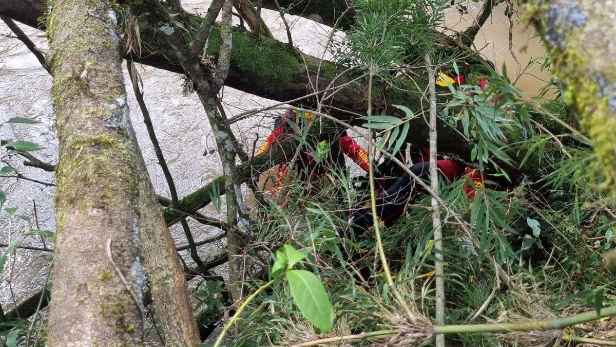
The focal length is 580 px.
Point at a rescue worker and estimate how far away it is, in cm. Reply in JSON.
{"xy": [306, 156], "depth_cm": 313.1}
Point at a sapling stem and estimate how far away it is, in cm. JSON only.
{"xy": [373, 205], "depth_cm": 186.7}
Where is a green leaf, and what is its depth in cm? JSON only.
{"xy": [311, 298], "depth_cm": 118.2}
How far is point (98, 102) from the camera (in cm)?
132.1
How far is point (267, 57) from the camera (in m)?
2.844
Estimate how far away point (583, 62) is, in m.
0.999
